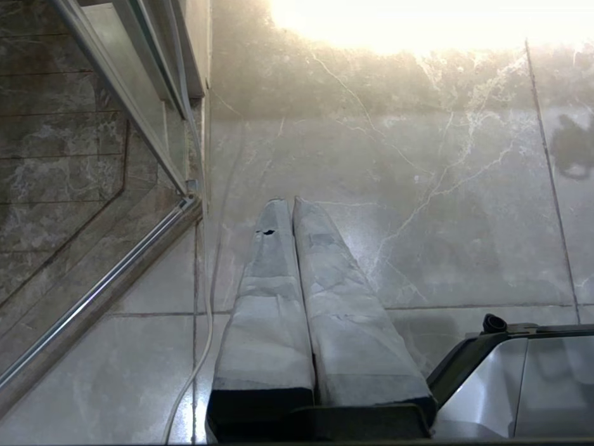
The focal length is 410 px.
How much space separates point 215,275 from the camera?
2.046 ft

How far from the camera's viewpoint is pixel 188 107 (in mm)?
621

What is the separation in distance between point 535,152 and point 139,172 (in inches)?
25.35

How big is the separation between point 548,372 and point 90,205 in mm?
614

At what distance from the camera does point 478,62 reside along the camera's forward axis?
0.748 metres

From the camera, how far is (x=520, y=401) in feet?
1.260

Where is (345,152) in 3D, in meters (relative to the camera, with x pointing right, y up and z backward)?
(0.076, 0.115, -0.689)

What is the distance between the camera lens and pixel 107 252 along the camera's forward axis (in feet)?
1.929

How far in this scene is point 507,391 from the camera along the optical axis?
1.259 ft

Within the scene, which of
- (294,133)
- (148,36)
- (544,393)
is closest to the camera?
(544,393)

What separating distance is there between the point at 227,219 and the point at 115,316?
22.5 cm

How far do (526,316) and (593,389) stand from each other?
0.265 m

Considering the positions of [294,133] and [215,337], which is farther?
[294,133]

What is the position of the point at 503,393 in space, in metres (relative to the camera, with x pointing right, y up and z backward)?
(0.182, -0.152, -0.383)

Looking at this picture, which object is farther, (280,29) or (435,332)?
(280,29)

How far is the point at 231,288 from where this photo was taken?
62.0cm

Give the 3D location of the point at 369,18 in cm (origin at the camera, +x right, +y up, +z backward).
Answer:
(12.7, 36.5, -75.8)

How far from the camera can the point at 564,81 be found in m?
0.750

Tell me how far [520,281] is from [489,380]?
321 millimetres

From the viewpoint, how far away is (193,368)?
0.583 metres

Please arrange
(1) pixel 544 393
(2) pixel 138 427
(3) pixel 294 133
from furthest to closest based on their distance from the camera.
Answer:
1. (3) pixel 294 133
2. (2) pixel 138 427
3. (1) pixel 544 393

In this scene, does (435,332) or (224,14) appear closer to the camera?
(435,332)

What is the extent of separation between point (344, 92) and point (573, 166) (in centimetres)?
38.5
